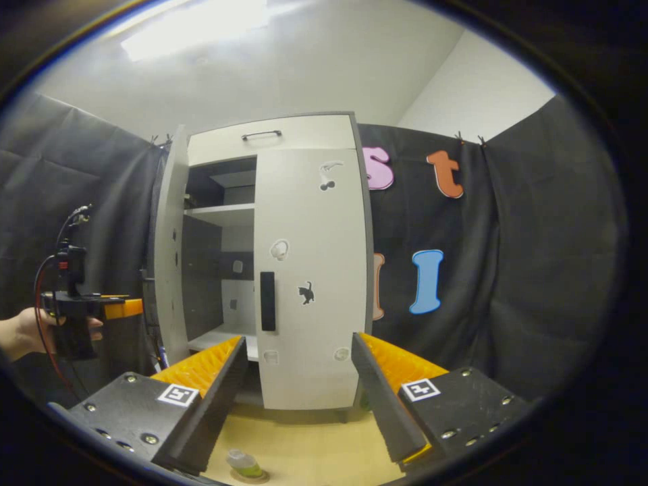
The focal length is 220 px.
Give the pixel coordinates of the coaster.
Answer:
(252, 476)

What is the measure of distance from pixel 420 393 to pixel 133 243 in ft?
3.278

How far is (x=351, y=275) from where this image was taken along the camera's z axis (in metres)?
0.497

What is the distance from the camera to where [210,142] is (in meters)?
0.538

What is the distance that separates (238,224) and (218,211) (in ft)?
0.693

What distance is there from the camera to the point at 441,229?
0.879 meters

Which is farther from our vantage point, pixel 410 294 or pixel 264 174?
pixel 410 294

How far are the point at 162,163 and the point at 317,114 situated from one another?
87.0 centimetres

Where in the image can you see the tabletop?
(308, 449)

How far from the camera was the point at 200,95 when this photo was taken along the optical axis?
130.9cm

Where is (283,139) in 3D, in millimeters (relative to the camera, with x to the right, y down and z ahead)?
(-104, -333, 541)

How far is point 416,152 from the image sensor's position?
910 millimetres

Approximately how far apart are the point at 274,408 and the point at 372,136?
1.271 m

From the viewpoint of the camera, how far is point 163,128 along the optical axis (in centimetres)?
147.3

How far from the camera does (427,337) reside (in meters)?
0.847

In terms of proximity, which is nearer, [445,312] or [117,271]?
[117,271]

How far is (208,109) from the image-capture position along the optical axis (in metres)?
1.539

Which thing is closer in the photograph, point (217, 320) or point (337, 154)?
point (337, 154)

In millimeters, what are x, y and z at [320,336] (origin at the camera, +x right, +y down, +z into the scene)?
(-1, 255, 481)

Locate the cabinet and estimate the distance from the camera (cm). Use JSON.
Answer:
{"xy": [274, 138], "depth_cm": 54.2}
